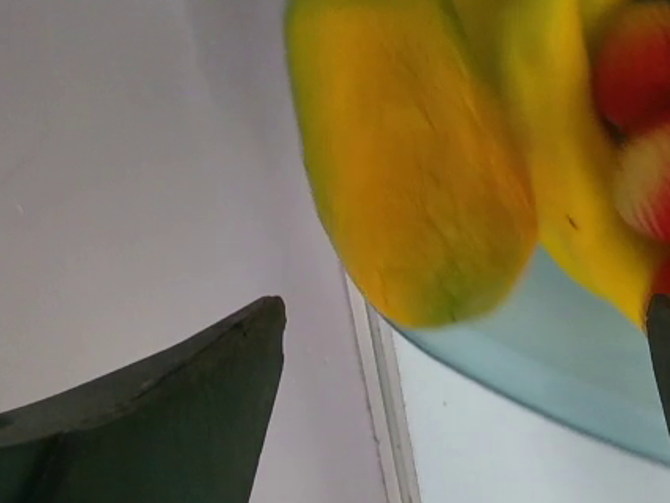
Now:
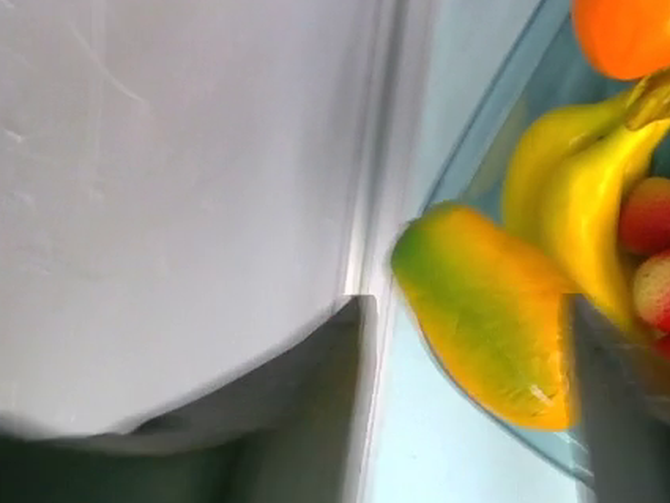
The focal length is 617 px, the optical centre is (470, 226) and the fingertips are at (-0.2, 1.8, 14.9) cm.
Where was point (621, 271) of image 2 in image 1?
[611, 157]
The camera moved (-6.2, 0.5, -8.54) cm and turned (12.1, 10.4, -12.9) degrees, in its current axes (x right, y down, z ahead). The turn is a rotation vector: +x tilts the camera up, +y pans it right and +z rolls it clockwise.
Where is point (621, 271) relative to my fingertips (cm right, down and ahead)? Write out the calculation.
Match in image 1: (611, 157)
Lens distortion: small
With the camera's turn undone = (611, 157) rotated by (-12.1, -10.4, 12.9) degrees = (494, 307)
Disparity in x = 494 - 621 = -127 px
Pixels from centre = 494 - 470 = 24 px
Depth = (focal length × move right - pixels from centre × move ahead) / disparity = (617 × (-6.2) - 24 × (-8.54)) / (-127) = (-3825.4 - (-204.96)) / (-127) = -3620.44 / (-127) = 28.5 cm
Right of the camera = (x - centre x) × depth / focal length = (621 - 470) × 28.5 / 617 = 7.0 cm
Down from the camera = (y - centre y) × depth / focal length = (271 - 226) × 28.5 / 617 = 2.1 cm
Offset = (right, down, depth) - fingertips = (7.0, 2.1, 28.5) - (-0.2, 1.8, 14.9) = (7.2, 0.3, 13.6) cm
Is that point where the fingertips would close? no
